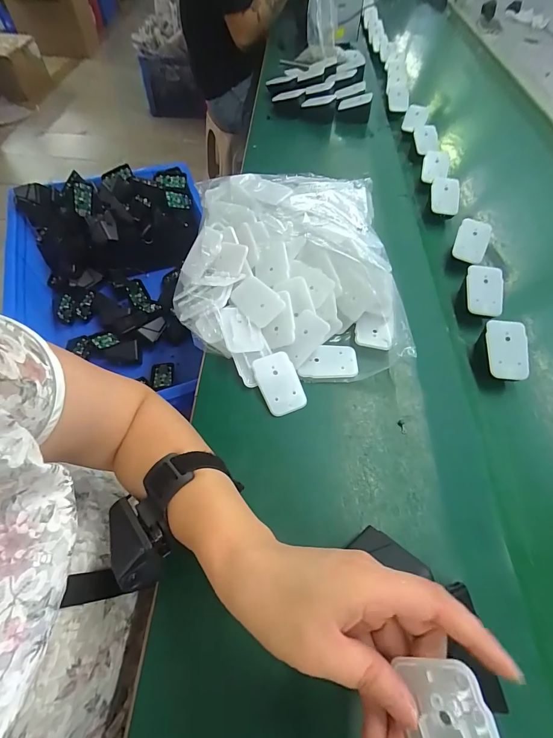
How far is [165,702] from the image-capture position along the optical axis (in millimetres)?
232

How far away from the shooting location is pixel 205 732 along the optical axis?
0.226m

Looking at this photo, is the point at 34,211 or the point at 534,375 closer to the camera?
the point at 534,375

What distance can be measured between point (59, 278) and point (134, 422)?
587 millimetres

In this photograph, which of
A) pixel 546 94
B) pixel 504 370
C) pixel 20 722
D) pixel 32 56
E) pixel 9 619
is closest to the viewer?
pixel 9 619

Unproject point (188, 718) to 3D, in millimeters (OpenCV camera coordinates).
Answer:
(-59, 235, 229)

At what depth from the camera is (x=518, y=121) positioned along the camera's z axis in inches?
46.91

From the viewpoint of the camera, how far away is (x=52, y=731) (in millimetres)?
260

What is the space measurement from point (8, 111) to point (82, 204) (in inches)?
60.01

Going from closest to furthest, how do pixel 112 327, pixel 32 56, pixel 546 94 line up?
pixel 112 327, pixel 546 94, pixel 32 56

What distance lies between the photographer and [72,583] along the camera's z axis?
28.7 centimetres

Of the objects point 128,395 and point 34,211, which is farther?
point 34,211

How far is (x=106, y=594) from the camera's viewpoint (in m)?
0.306

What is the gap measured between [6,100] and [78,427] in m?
2.161

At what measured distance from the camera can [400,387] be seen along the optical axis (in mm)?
377

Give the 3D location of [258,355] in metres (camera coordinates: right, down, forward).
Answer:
(-0.020, -0.015, 0.385)

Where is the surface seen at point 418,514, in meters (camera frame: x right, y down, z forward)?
(0.130, 0.132, 0.311)

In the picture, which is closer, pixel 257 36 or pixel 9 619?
pixel 9 619

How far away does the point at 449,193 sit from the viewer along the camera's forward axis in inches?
20.55

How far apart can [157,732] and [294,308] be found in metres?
0.372

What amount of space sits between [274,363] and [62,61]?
2.160m

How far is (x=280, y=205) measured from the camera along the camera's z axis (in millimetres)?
458

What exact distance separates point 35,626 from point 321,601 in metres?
0.176
